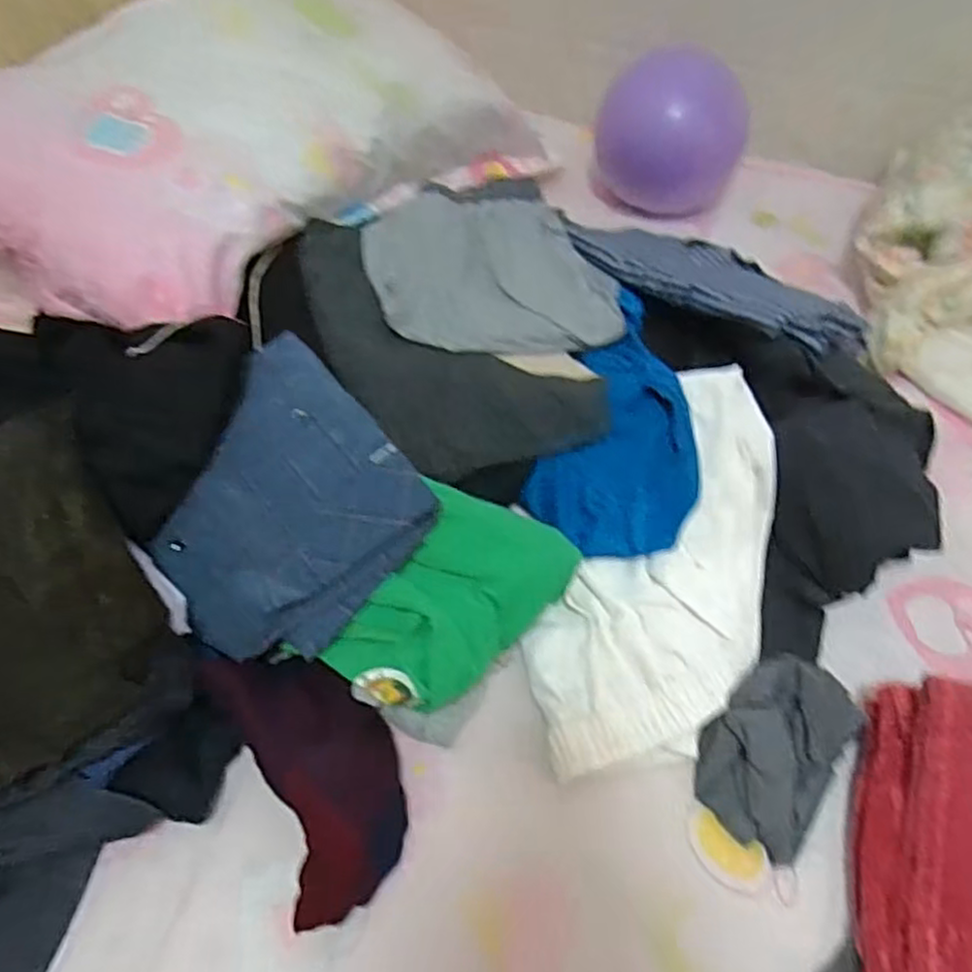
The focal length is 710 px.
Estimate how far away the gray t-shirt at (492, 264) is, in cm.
72.1
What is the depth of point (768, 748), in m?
0.566
